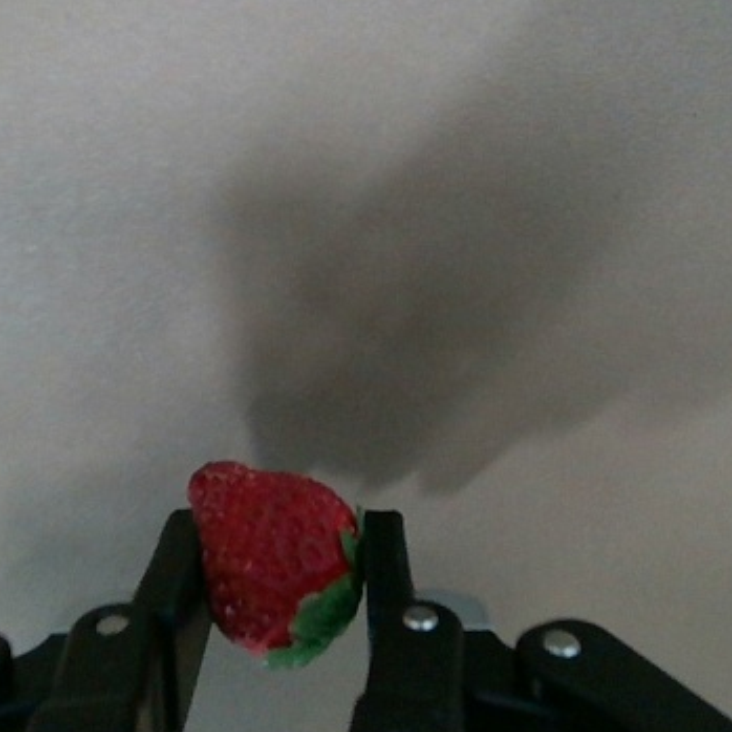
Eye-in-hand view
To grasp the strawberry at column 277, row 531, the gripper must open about 1.0 in.
